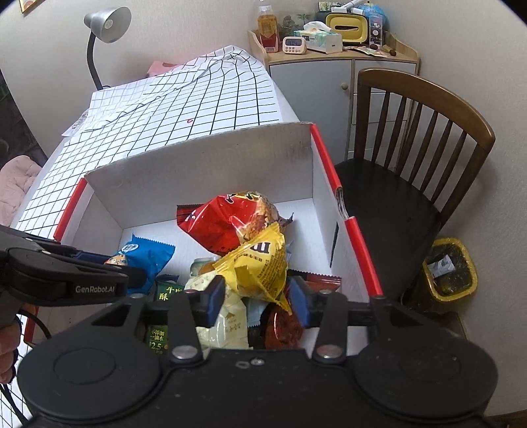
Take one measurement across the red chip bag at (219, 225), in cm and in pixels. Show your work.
Actual size ≈ 8.3 cm
Endpoints: (188, 234), (277, 211)
Size in the image = √((277 − 188)² + (234 − 211)²) = 92 px
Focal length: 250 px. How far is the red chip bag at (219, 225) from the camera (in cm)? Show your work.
Distance = focal length × actual size / size in the image = 250 × 8.3 / 92 = 22.6 cm
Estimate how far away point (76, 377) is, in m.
0.04
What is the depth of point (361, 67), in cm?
66.4
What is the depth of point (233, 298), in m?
0.18
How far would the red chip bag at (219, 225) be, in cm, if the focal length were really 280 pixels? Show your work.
Distance = focal length × actual size / size in the image = 280 × 8.3 / 92 = 25.3 cm
